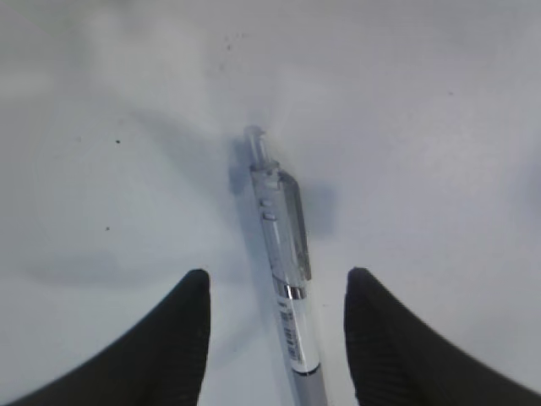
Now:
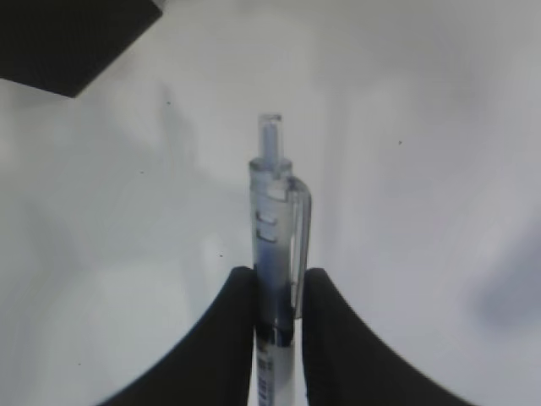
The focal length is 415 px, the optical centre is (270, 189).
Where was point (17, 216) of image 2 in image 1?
out of view
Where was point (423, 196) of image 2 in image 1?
[452, 12]
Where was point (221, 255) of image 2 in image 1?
[126, 138]
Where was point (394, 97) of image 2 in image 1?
out of view
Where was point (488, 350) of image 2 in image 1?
[532, 246]
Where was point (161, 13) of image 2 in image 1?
out of view
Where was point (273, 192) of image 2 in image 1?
moved
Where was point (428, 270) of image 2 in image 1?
[452, 136]
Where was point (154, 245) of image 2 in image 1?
[13, 129]
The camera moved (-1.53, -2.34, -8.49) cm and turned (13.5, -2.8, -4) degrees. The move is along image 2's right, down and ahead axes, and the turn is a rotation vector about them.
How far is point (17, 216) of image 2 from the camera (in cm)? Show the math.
In image 1: out of view, so can't triangulate
Depth: about 24.0 cm
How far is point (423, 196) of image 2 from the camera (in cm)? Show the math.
In image 1: (452, 12)
Lens distortion: small
Corrected for the turn = (452, 12) rotated by (-13.5, 2.8, 4) degrees = (472, 129)
Shift in y = 129 - 196 = -67 px
Pixels from centre = 129 - 189 = -60 px
Depth = (focal length * move down - pixels from centre * move ahead) / shift = (415 * (-2.34) - (-60) * (-8.49)) / (-67) = (-971.1 - 509.4) / (-67) = -1480.5 / (-67) = 22.1 cm
